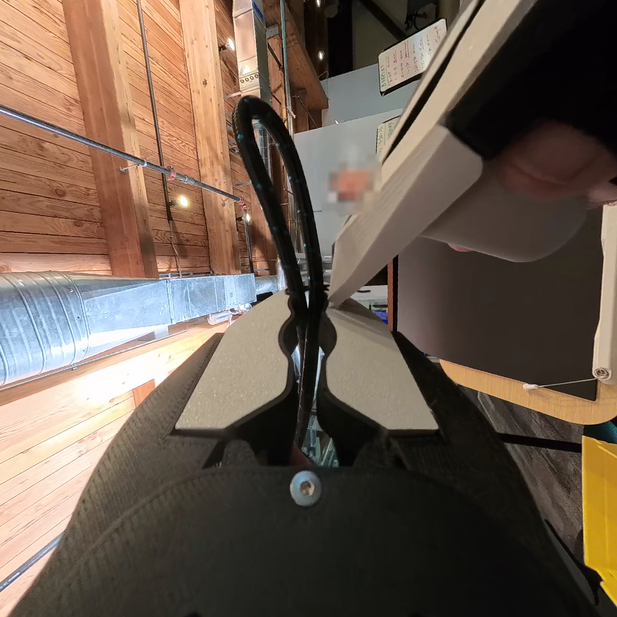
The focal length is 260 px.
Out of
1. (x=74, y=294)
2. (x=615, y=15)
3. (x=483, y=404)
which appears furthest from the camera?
(x=483, y=404)

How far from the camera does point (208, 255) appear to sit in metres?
3.355

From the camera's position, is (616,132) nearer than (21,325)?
Yes

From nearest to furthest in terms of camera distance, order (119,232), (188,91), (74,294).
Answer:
(74,294) < (119,232) < (188,91)

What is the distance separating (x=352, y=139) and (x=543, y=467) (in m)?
4.810

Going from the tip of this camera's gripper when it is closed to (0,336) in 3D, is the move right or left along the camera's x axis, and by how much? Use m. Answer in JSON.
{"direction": "left", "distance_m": 1.194}

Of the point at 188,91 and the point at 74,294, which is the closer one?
the point at 74,294

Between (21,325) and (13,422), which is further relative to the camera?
(13,422)

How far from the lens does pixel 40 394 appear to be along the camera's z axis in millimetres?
1346

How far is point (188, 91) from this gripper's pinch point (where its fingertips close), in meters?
4.098

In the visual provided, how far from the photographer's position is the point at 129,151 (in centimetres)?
198.2

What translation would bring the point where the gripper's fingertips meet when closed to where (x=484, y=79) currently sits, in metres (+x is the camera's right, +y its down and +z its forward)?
(0.034, -0.035, -0.092)

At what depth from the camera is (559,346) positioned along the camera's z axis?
0.338 meters

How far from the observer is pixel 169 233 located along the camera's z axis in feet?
9.187

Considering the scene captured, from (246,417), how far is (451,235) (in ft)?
0.263

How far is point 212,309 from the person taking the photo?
86.37 inches

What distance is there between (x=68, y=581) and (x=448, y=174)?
107 millimetres

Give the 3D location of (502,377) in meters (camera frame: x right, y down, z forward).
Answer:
(0.305, 0.108, 0.406)

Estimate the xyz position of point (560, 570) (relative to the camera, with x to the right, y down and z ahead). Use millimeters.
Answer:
(41, 43, 43)

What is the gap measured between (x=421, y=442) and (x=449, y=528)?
0.018 meters

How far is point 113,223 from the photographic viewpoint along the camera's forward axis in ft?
6.958

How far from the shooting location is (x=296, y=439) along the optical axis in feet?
0.447

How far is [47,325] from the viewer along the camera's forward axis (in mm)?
1139

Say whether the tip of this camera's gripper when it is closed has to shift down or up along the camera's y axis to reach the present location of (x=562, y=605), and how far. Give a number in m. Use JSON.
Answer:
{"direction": "down", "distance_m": 0.055}

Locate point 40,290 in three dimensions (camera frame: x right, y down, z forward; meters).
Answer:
(-1.177, -0.080, 1.139)

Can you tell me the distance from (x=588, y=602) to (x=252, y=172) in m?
0.118

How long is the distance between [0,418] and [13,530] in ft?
3.648
